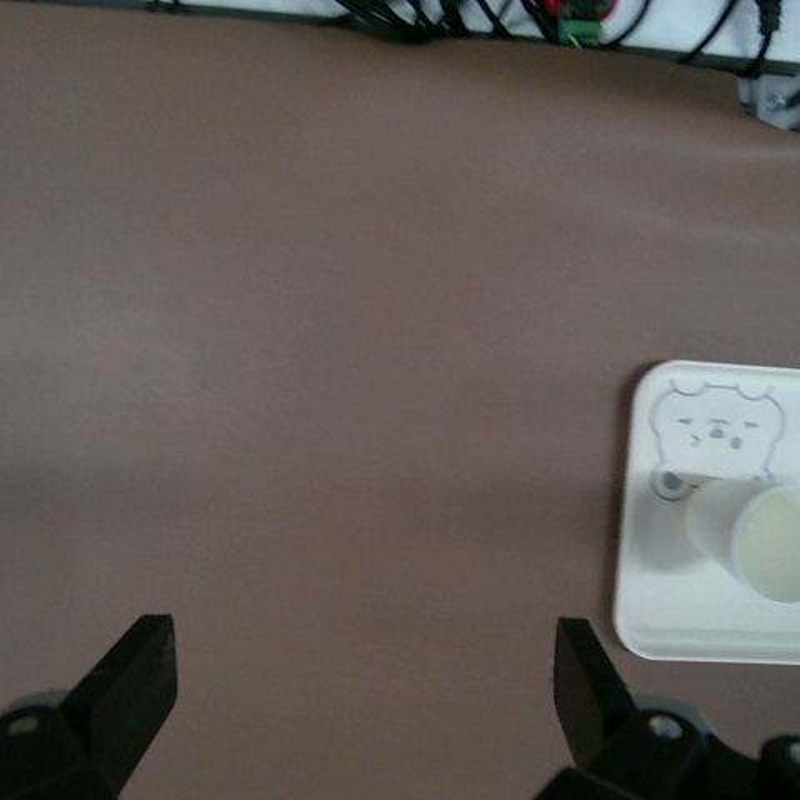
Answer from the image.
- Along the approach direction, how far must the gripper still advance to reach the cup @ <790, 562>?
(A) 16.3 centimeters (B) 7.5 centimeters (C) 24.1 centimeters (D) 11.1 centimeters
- (C) 24.1 centimeters
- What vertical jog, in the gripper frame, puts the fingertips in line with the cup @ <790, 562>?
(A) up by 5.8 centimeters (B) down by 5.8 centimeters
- (B) down by 5.8 centimeters
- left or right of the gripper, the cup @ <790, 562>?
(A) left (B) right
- (B) right
